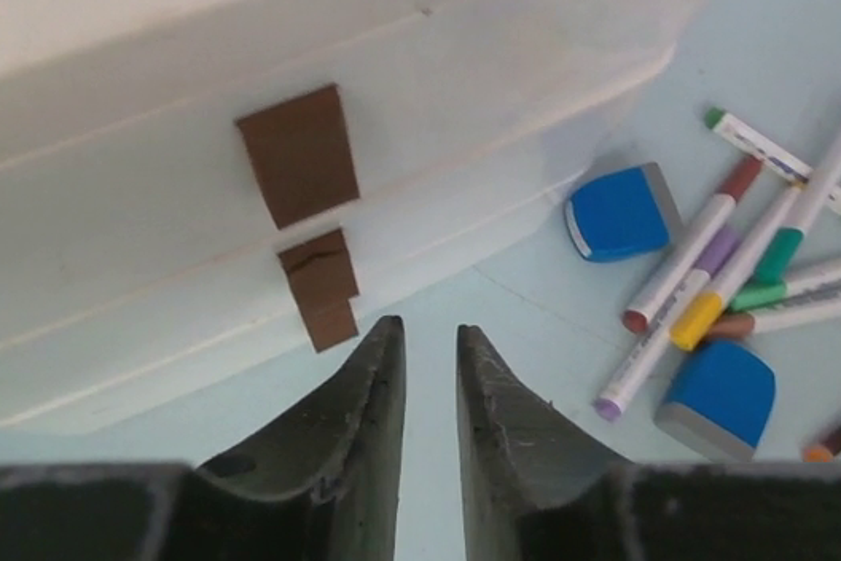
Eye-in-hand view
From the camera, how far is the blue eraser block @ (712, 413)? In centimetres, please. 31.8
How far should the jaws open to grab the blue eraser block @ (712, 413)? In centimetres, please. 4.5
